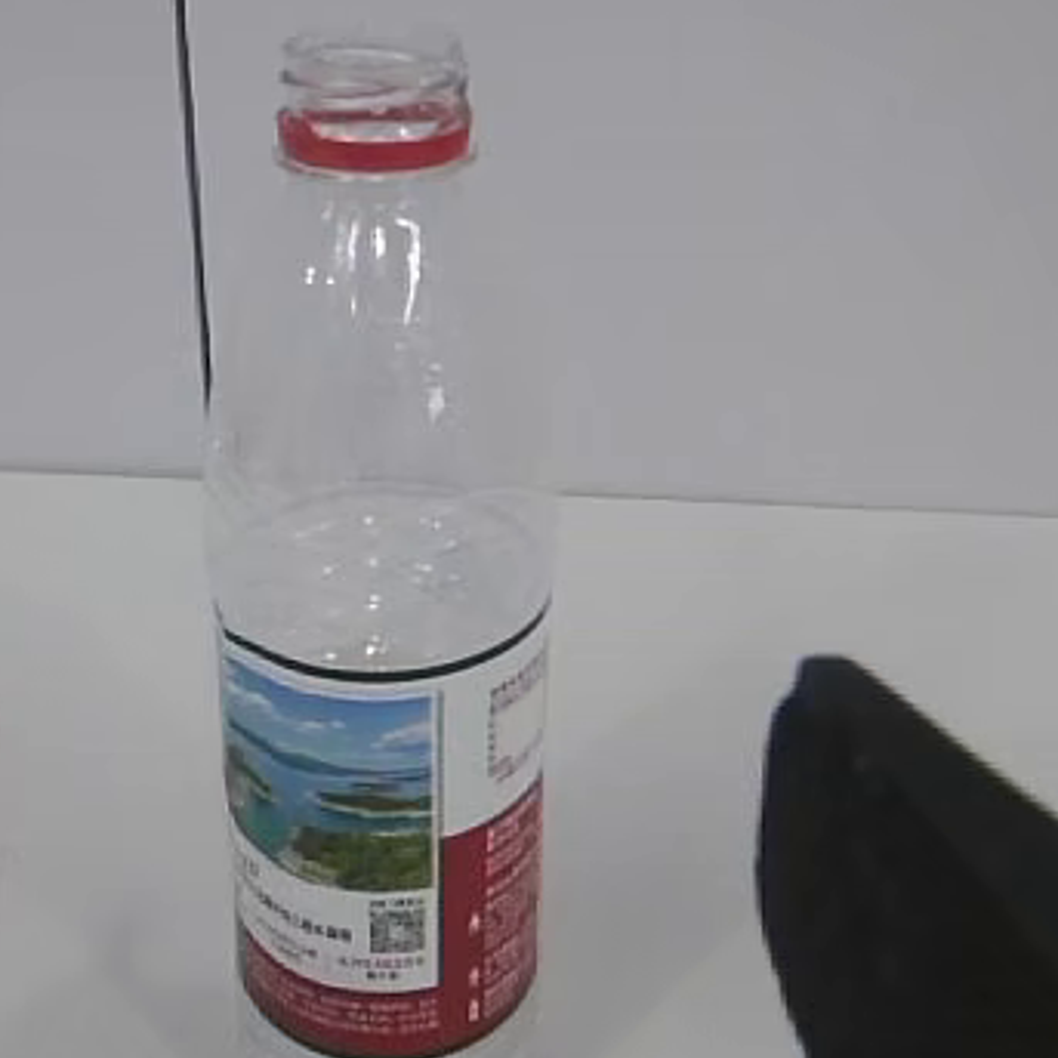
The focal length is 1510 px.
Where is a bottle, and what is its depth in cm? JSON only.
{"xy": [380, 516], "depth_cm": 24.7}
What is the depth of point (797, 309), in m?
0.507
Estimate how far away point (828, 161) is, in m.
0.483
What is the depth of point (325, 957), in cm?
28.0
